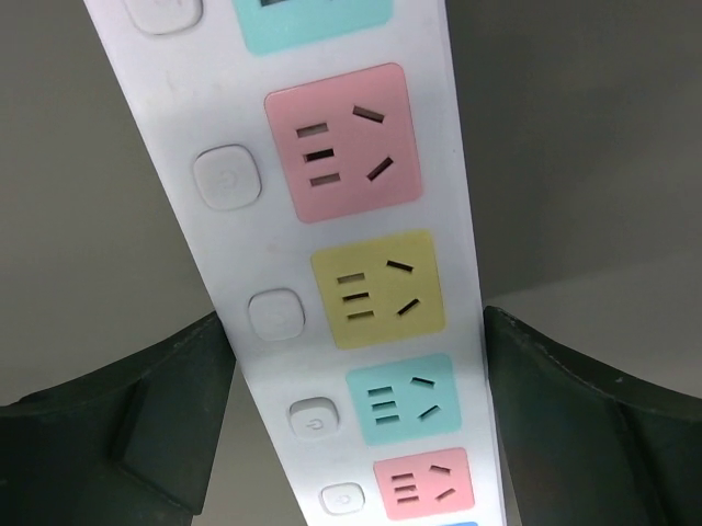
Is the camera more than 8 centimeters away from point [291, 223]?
Yes

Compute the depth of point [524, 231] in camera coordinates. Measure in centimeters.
It's about 14.8 centimeters away.

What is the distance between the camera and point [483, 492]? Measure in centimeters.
Its depth is about 15.3 centimeters.

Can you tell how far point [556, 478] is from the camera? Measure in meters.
It's about 0.091 meters away.

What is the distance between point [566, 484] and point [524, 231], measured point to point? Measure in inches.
That's roughly 3.3 inches.

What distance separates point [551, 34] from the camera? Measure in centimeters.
About 12.2 centimeters.

